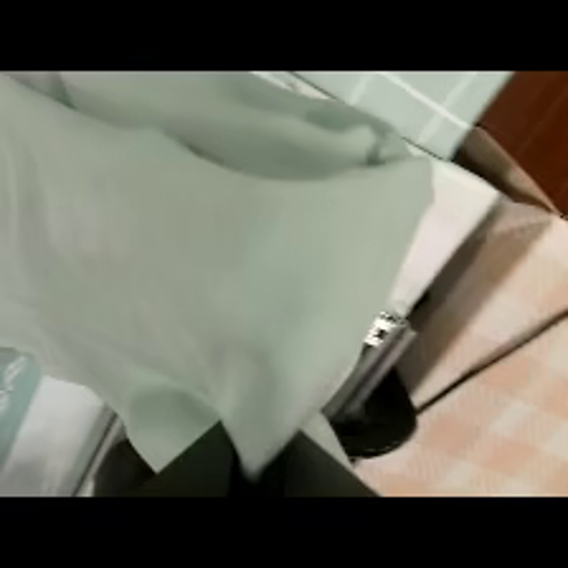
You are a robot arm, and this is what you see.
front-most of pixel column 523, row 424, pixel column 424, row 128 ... Pixel column 424, row 128
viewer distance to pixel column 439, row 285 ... 16.6 inches
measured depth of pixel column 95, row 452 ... 17.4 inches
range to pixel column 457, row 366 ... 17.9 inches
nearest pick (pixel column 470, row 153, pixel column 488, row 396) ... Pixel column 470, row 153
